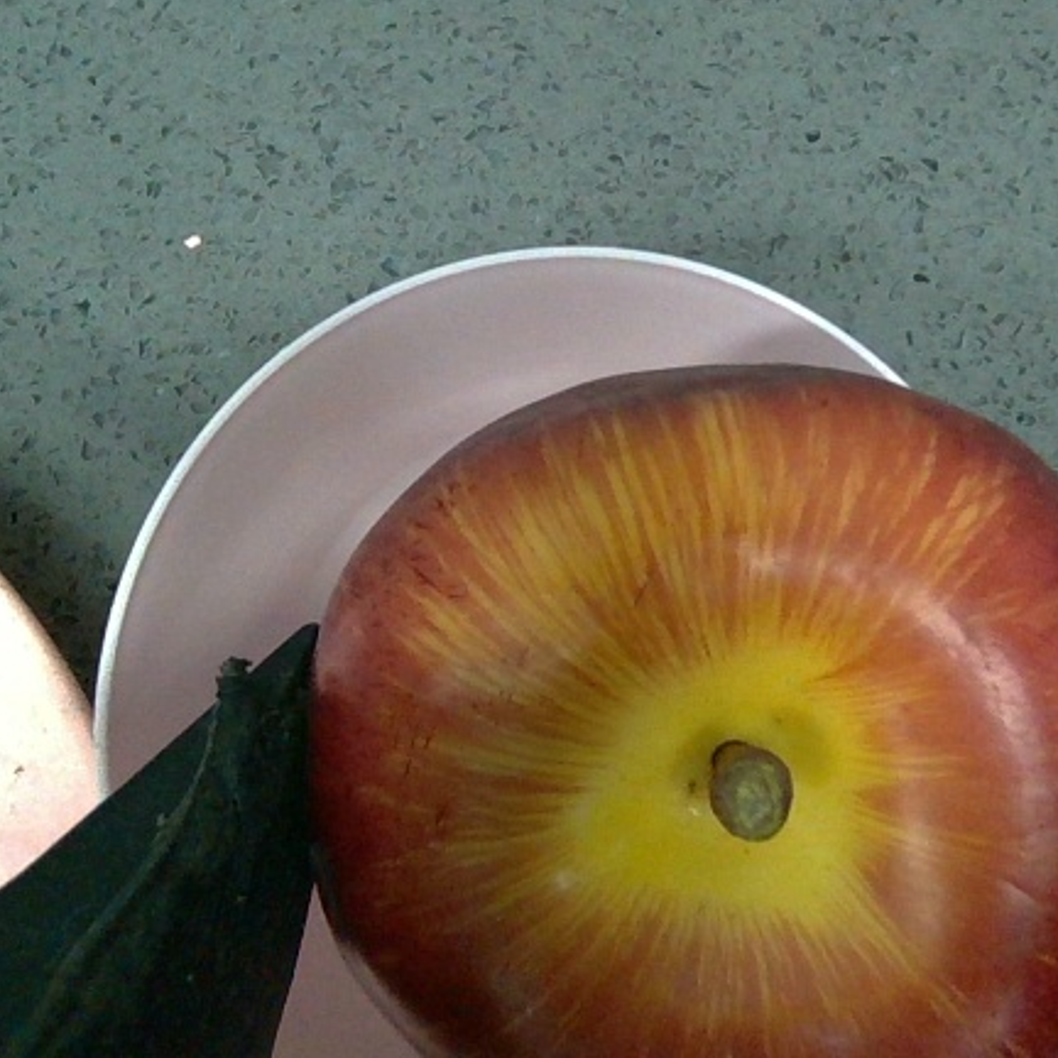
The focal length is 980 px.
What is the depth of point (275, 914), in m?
0.079
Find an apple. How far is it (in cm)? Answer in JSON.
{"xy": [738, 728], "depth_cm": 7.2}
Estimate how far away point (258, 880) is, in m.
0.075
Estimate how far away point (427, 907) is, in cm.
7.0
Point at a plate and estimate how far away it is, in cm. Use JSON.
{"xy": [209, 603], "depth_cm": 13.0}
